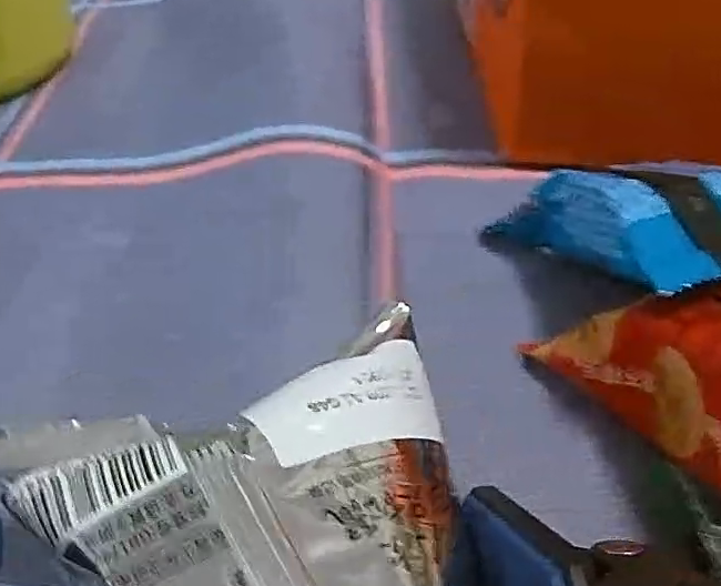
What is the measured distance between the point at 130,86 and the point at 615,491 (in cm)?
25.3

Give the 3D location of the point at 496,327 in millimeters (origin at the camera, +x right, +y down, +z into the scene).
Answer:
(37, 9, 222)

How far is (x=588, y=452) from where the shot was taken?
7.56 inches

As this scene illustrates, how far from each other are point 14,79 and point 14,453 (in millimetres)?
247

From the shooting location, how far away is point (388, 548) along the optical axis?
0.120m

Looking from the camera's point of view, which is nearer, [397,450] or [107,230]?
[397,450]

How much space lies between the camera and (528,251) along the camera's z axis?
0.247 m

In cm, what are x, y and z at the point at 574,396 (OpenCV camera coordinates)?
(5.5, 2.6, 20.5)

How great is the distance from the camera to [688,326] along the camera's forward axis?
17.1cm

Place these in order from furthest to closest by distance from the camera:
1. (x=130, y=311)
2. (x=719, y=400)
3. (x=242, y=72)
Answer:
(x=242, y=72)
(x=130, y=311)
(x=719, y=400)

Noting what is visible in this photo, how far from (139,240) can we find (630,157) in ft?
0.555

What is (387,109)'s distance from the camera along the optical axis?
1.023 feet

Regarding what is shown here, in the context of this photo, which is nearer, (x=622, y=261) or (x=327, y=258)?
(x=622, y=261)

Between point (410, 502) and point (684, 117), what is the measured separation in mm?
199

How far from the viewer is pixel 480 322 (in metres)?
0.224

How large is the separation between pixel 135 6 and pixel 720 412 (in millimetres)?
351

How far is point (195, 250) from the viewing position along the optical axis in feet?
0.816

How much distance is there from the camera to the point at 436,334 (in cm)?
22.1

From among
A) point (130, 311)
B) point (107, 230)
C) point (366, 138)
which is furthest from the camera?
point (366, 138)

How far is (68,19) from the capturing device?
0.349m

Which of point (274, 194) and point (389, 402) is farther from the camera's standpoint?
point (274, 194)

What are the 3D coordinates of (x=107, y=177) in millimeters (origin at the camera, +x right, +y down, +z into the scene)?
(-89, -41, 281)

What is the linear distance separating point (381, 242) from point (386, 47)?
0.465ft
